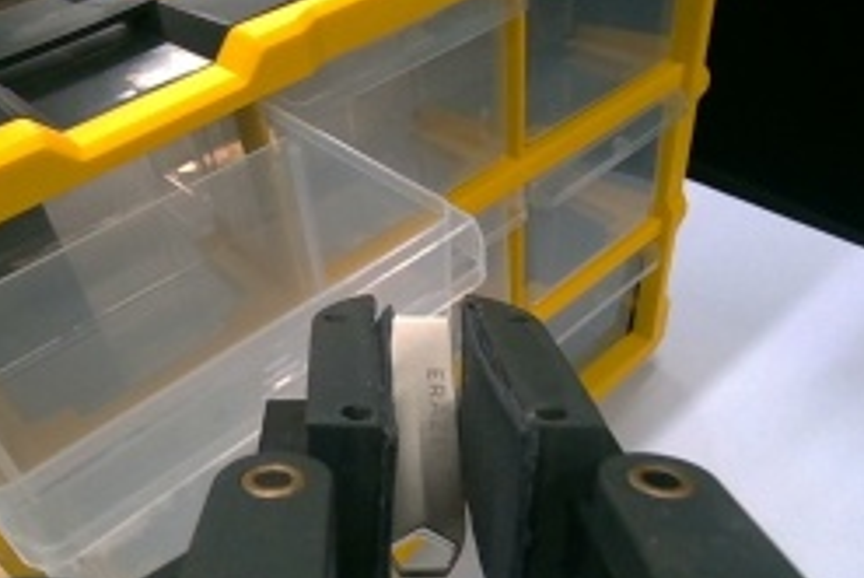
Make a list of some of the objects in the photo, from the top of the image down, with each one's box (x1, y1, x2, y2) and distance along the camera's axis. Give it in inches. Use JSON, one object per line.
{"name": "clear plastic drawer", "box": [525, 98, 682, 301], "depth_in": 15.5}
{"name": "clear plastic drawer", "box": [546, 249, 658, 368], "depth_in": 18.6}

